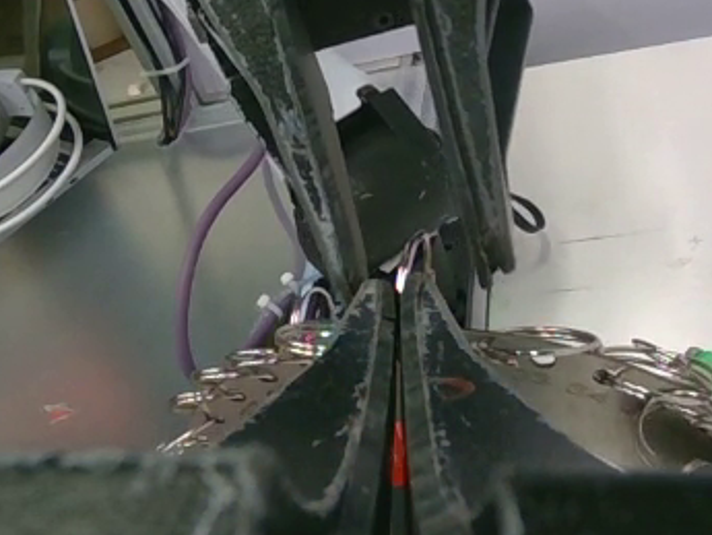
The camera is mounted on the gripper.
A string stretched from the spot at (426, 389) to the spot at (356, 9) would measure 3.7 inches.
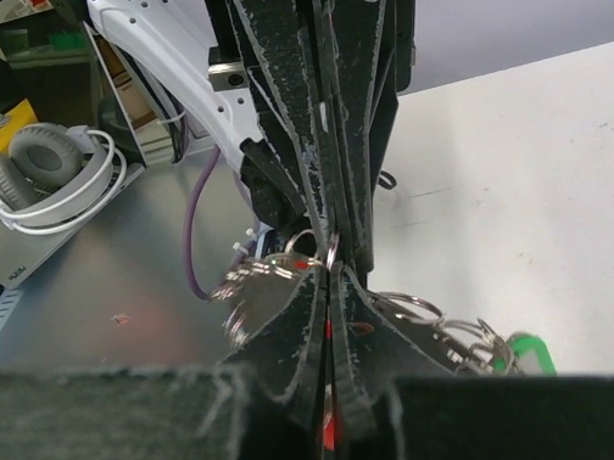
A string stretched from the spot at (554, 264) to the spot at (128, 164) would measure 24.0 inches.
